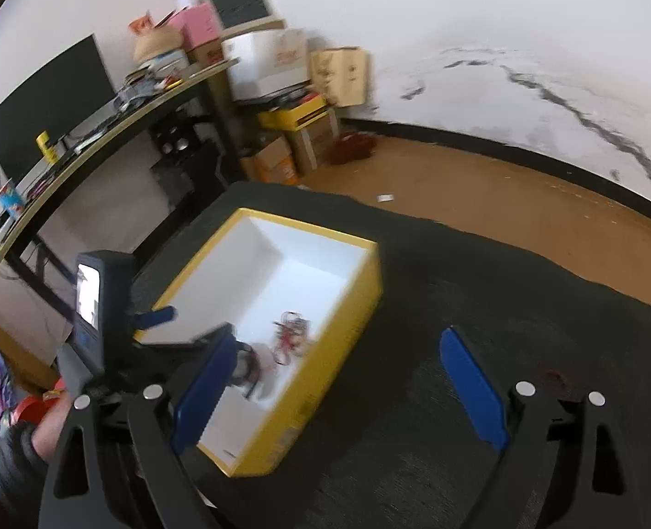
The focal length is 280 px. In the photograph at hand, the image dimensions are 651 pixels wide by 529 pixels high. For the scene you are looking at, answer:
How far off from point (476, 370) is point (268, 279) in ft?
1.390

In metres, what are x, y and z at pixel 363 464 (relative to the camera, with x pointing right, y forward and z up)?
(0.041, 0.269, -0.237)

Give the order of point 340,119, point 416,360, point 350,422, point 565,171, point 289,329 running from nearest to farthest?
point 350,422 < point 416,360 < point 289,329 < point 565,171 < point 340,119

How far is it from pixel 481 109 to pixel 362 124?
2.485ft

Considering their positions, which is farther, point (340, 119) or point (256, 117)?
point (340, 119)

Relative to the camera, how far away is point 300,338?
39.2cm

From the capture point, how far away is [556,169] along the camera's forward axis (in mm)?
1046

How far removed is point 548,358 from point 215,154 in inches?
50.57

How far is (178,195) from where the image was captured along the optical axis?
1.228m

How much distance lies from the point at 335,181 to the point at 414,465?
131.3cm

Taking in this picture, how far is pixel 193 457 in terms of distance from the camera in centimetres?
30.0

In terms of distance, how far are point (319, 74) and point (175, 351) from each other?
1.626m

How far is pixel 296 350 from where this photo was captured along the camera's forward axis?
1.251 ft

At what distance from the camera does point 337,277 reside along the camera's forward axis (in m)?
0.444

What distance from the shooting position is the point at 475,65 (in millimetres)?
955

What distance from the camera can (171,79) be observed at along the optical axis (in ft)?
2.624

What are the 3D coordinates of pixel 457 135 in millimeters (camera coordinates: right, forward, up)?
(719, 1312, 711)

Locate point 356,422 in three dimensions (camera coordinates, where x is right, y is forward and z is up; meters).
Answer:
(0.036, 0.306, -0.194)

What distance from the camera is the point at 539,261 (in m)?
0.374

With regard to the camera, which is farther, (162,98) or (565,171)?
(565,171)

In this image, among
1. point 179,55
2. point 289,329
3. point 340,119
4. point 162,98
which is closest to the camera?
point 289,329

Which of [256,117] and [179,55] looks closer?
[179,55]

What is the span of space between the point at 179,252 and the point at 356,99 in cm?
129.7
